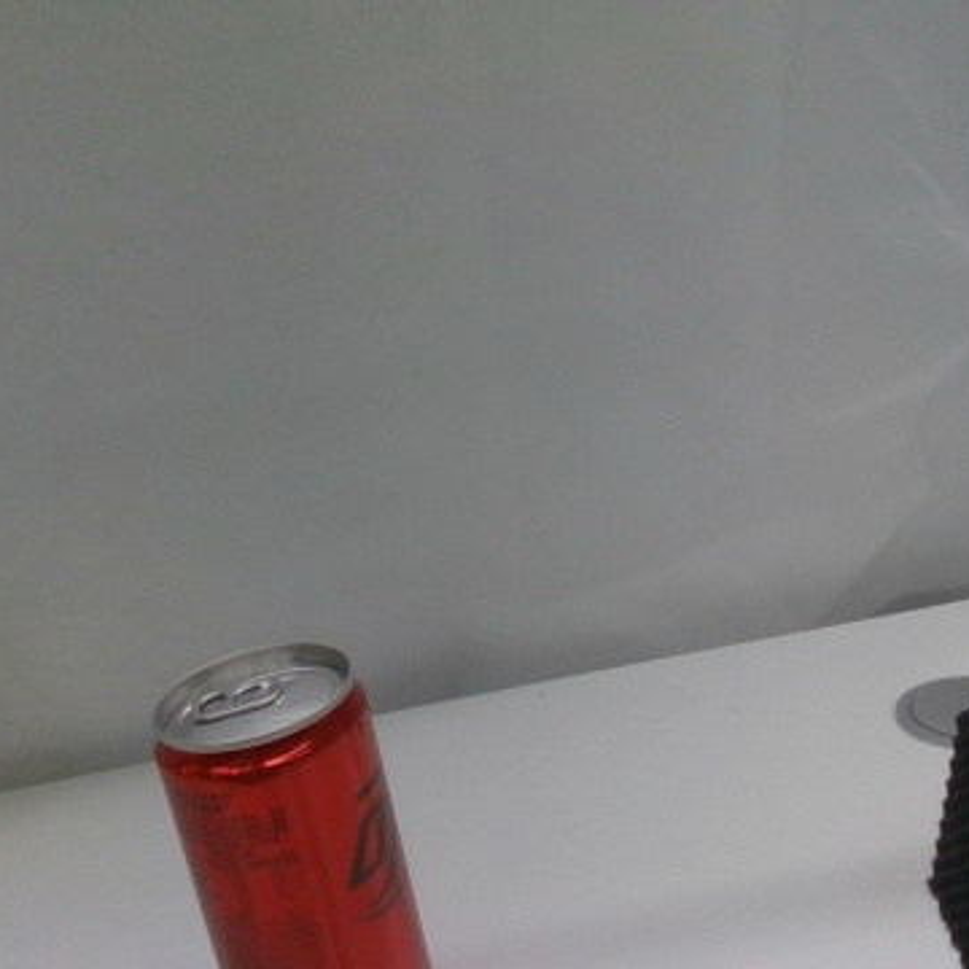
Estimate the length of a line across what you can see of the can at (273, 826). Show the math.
Actual span ~ 5.5 cm
Edges: (183, 849), (392, 796)
Span in pixels = sqrt((392 - 183)**2 + (849 - 796)**2) = 216 px
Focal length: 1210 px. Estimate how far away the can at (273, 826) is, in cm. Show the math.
Distance from the camera = focal length * actual span / span in pixels = 1210 * 5.5 / 216 = 30.8 cm
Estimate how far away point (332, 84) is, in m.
0.547
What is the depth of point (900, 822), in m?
0.452
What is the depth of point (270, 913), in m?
0.304
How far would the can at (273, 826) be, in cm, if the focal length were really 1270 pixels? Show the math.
Distance from the camera = focal length * actual span / span in pixels = 1270 * 5.5 / 216 = 32.3 cm
